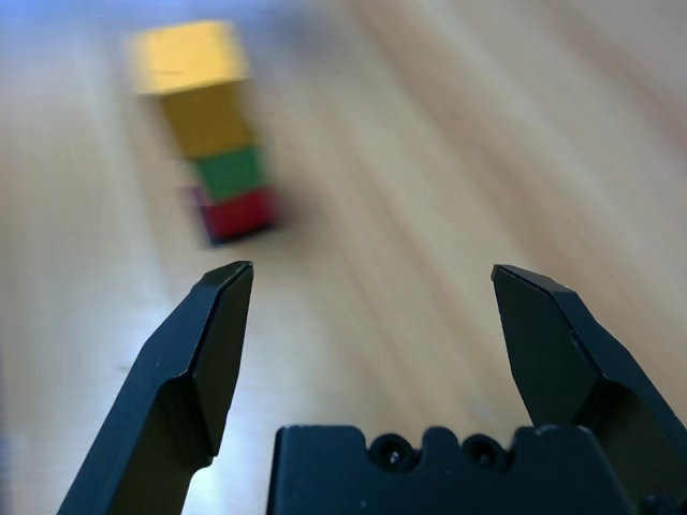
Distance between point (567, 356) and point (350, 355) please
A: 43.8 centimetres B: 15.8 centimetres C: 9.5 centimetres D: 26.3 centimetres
B: 15.8 centimetres
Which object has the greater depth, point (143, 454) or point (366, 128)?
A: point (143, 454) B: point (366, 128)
B: point (366, 128)
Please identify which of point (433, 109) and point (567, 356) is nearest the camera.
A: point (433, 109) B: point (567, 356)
B: point (567, 356)
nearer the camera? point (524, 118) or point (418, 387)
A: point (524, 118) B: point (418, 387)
B: point (418, 387)
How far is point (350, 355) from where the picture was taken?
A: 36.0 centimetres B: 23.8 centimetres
B: 23.8 centimetres
